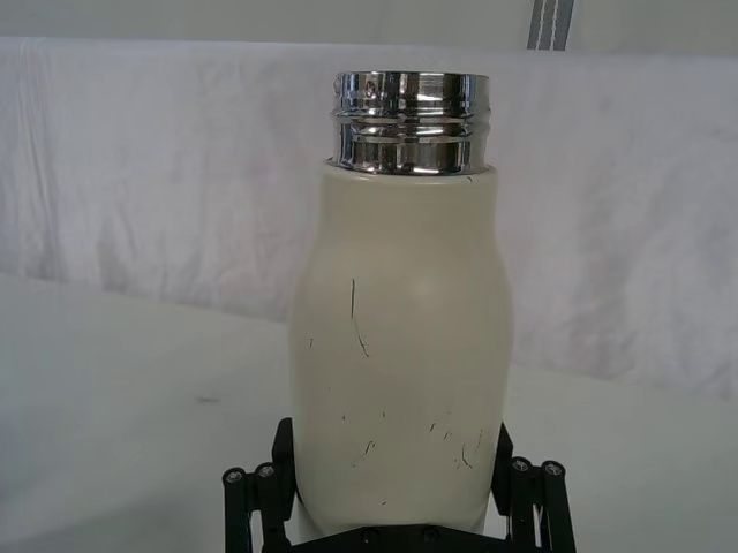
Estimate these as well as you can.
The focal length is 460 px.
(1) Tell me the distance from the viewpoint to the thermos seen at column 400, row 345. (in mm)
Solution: 96 mm
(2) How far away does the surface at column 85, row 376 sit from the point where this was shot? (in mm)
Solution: 398 mm
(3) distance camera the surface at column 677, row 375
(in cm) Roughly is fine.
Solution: 49 cm
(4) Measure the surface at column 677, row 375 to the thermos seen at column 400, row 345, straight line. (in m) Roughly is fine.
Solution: 0.52 m
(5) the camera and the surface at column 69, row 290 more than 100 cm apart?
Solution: no
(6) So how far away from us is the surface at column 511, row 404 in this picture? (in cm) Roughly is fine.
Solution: 40 cm
